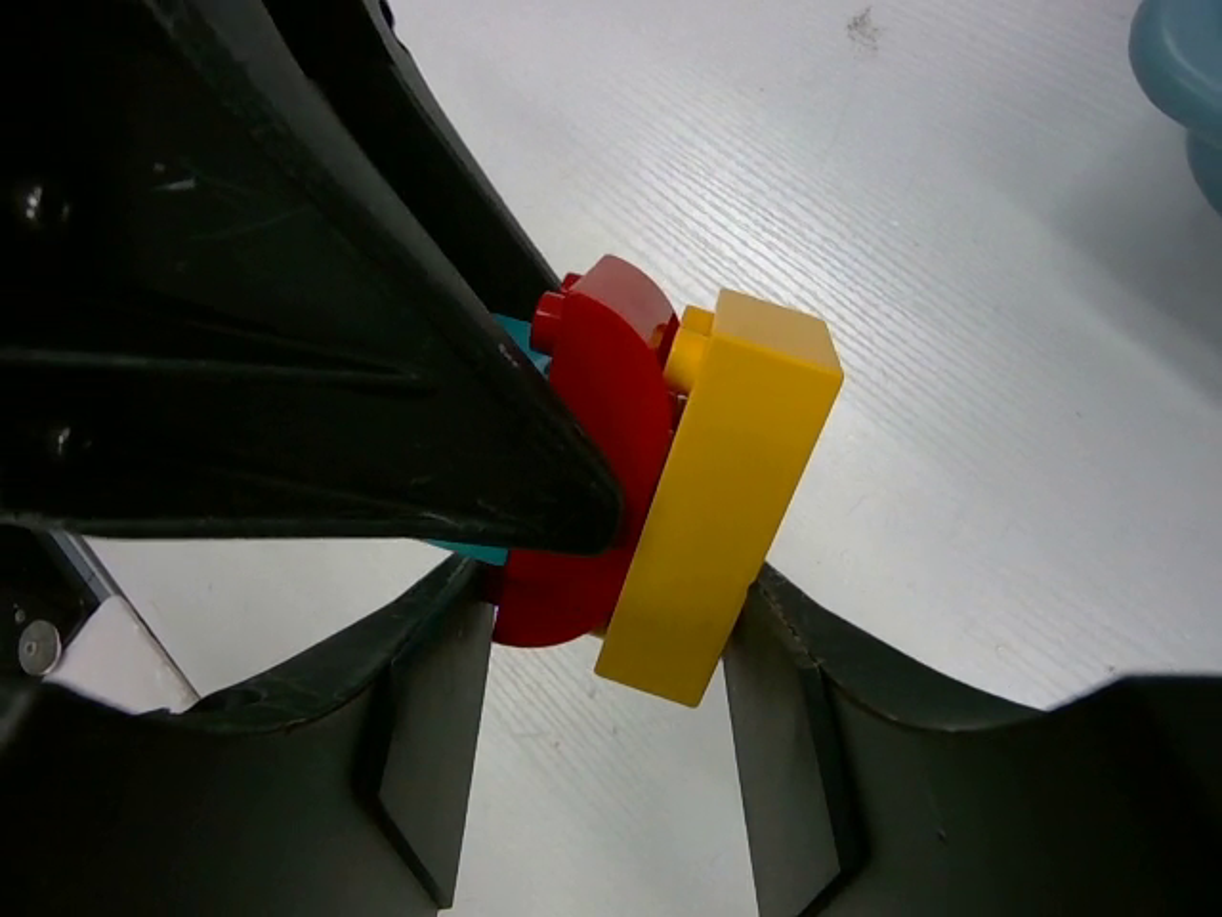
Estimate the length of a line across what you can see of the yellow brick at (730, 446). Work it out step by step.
Actual size ≈ 6.8 cm
Endpoints: (649, 690), (777, 306)
Size in the image = sqrt((777 - 649)^2 + (690 - 306)^2) = 405 px
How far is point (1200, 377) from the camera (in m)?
0.26
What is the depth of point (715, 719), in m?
0.30
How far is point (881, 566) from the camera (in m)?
0.29
